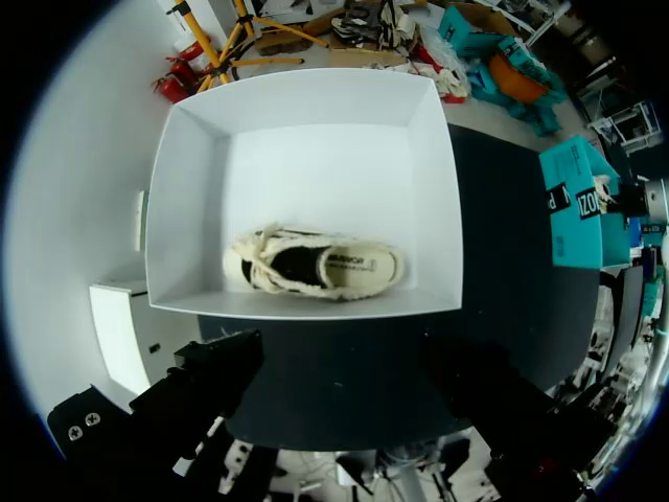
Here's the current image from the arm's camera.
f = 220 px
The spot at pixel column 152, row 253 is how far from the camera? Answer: approx. 0.217 m
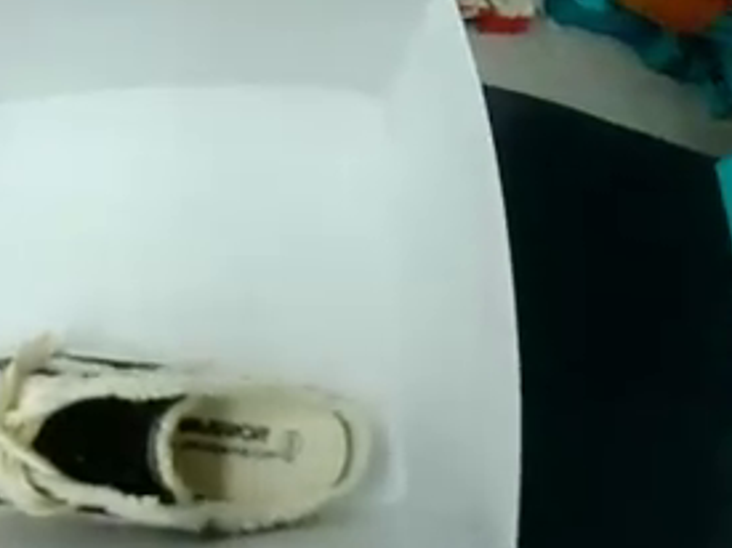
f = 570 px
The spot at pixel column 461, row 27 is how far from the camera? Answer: approx. 0.270 m
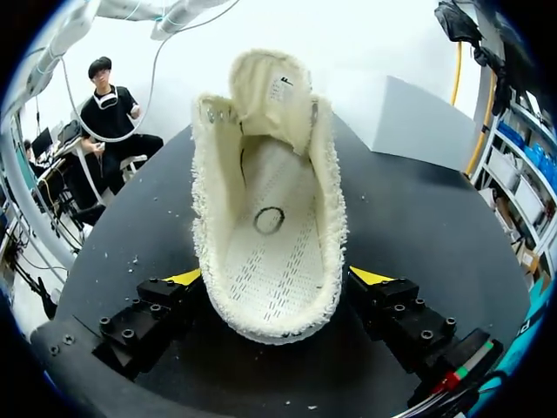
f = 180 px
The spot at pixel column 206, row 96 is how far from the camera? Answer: approx. 0.097 m
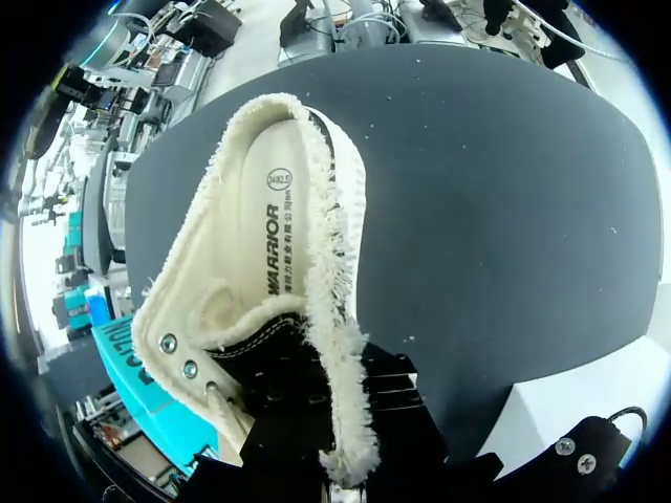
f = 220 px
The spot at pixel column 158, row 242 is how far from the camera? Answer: approx. 0.297 m
